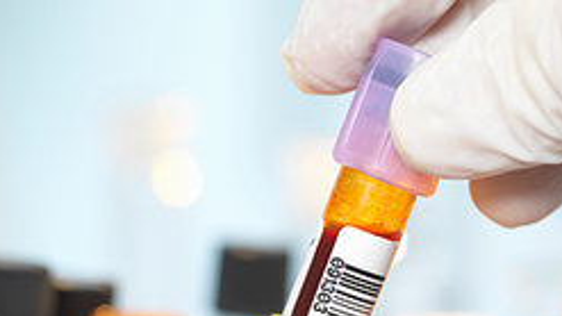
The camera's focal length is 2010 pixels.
At full length, the purple tube cap seen at (374,121) measures close to 2 cm.
Of the purple tube cap seen at (374,121) and the black cap seen at (7,298), the camera is farther from the black cap.
Straight-line distance, the black cap seen at (7,298) to the specimen tube with red liquid seen at (349,239): 9 cm.
